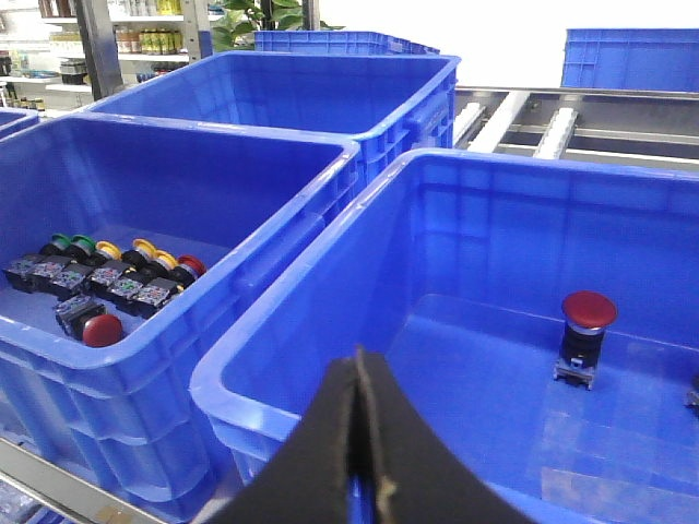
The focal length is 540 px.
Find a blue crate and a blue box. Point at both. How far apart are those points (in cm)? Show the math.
Blue crate: at (448, 268), depth: about 54.0 cm
Blue box: at (277, 84), depth: about 90.6 cm
Offset in the image plane: about 36.7 cm
Depth offset = 90.6 - 54.0 = 36.6 cm
Distance = sqrt(offset in the image plane^2 + depth offset^2) = sqrt(36.7^2 + 36.6^2) = 51.8 cm
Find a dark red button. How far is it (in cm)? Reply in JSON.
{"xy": [103, 330], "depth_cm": 53.9}
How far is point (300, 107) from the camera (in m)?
0.907
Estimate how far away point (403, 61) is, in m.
0.788
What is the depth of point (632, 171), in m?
0.417
